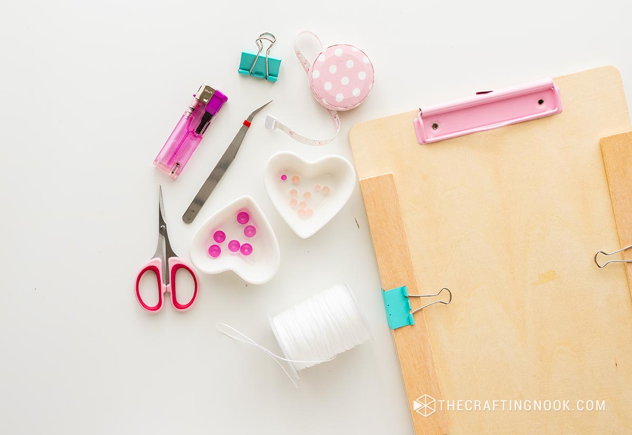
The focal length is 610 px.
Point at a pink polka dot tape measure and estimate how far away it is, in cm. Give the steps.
Pixel: (332, 83)
Edge pixels: (293, 138), (357, 48)
Size in pixels = √((357 - 293)² + (138 - 48)²) = 110 px
Real size ≈ 9.0 cm
Distance = focal length × real size / size in pixels = 610 × 9.0 / 110 = 49.9 cm
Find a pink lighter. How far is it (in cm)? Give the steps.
Pixel: (189, 131)
Edge pixels: (164, 171), (215, 90)
Size in pixels = √((215 - 164)² + (171 - 90)²) = 96 px
Real size ≈ 7.9 cm
Distance = focal length × real size / size in pixels = 610 × 7.9 / 96 = 50.2 cm
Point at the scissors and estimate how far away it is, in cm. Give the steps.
Pixel: (165, 268)
Edge pixels: (160, 310), (161, 186)
Size in pixels = √((161 - 160)² + (310 - 186)²) = 124 px
Real size ≈ 10.2 cm
Distance = focal length × real size / size in pixels = 610 × 10.2 / 124 = 50.2 cm
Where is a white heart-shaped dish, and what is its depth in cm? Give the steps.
Pixel: (307, 189)
Edge pixels: (265, 187), (353, 191)
Size in pixels = √((353 - 265)² + (191 - 187)²) = 88 px
Real size ≈ 7.2 cm
Distance = focal length × real size / size in pixels = 610 × 7.2 / 88 = 49.9 cm
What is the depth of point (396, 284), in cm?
49.8
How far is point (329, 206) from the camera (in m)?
0.502
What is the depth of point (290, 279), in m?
0.507
